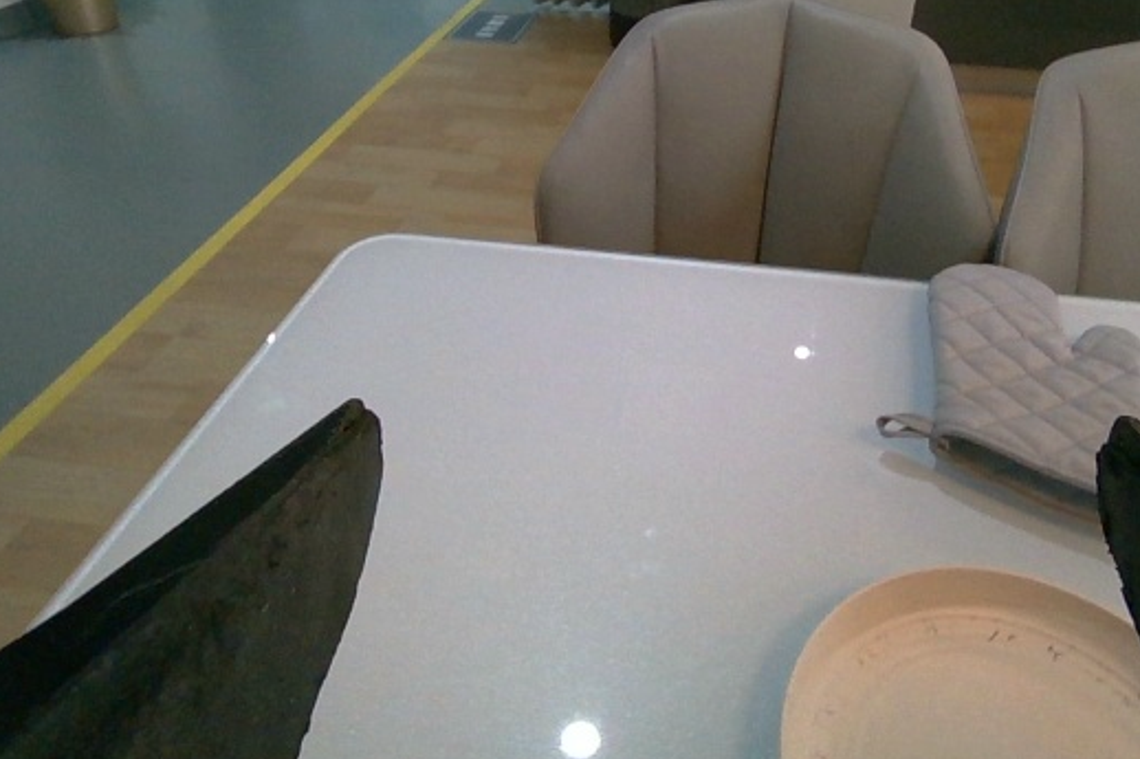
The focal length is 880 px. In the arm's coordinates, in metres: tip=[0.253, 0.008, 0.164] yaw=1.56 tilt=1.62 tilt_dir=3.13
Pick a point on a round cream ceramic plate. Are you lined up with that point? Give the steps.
Round cream ceramic plate: pixel (987, 683)
Going straight down, the gripper lands: below the image
Gap right in the image ≈ 0.166 m
Gap up in the image ≈ 0.207 m
Image right, in the arm's axes = (cos(yaw), sin(yaw)) = (cos(1.56), sin(1.56)) = (0.011, 1.000)
Image up, in the arm's axes = (-sin(yaw), cos(yaw)) = (-1.000, 0.011)
Move = gap right · image right + gap up · image up = 0.166 · (0.011, 1.000) + 0.207 · (-1.000, 0.011) = (-0.205, 0.168) m
Goal = tip + move = (0.253, 0.008) + (-0.205, 0.168) = (0.048, 0.176) m
Length of the move = √((-0.205)² + 0.168²) = 0.265 m
Lined up (within 0.02 m)? 0.265 ≥ 0.02, so no
